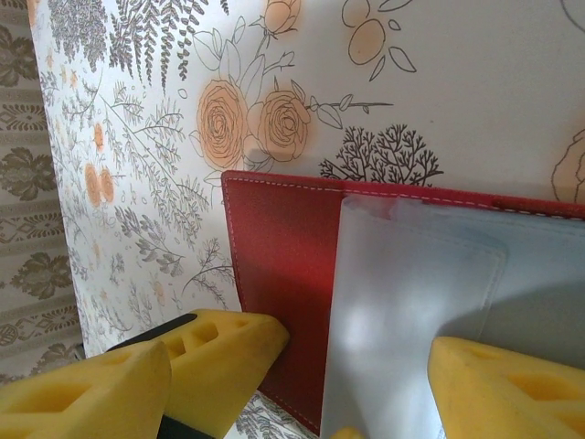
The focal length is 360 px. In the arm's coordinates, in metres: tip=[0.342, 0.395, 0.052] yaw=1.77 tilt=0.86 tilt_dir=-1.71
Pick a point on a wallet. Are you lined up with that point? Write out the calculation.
Wallet: pixel (279, 274)
Where the gripper would land, going straight down: (355, 325)
Gap right in the picture ≈ -0.041 m
Gap up in the picture ≈ 0.005 m
Picture right, in the arm's axes = (cos(yaw), sin(yaw)) = (cos(1.77), sin(1.77)) = (-0.198, 0.980)
Picture up, in the arm's axes = (-sin(yaw), cos(yaw)) = (-0.980, -0.198)
Move = gap right × picture right + gap up × picture up = -0.041 × (-0.198, 0.980) + 0.005 × (-0.980, -0.198) = (0.003, -0.041) m
Target = tip + move = (0.342, 0.395) + (0.003, -0.041) = (0.345, 0.354) m
Distance to move = √(0.003² + (-0.041)²) = 0.041 m
Lined up (within 0.02 m)? 0.041 ≥ 0.02, so no
